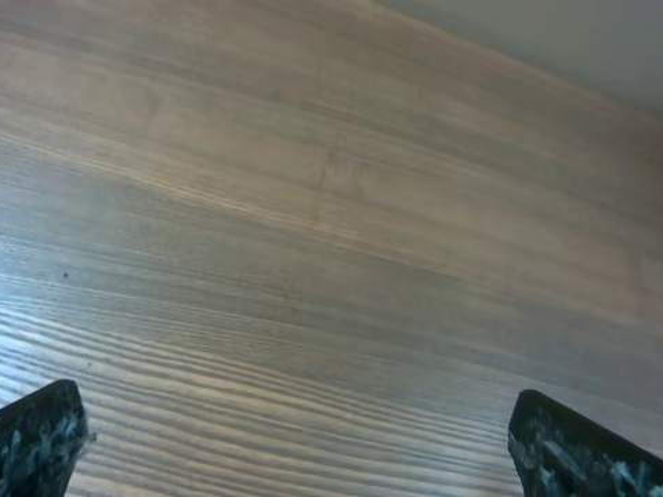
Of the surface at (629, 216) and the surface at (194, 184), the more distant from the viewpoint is the surface at (629, 216).
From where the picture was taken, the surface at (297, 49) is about 495 mm away.
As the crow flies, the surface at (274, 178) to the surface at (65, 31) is 238 mm.
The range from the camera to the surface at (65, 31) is 395 mm.
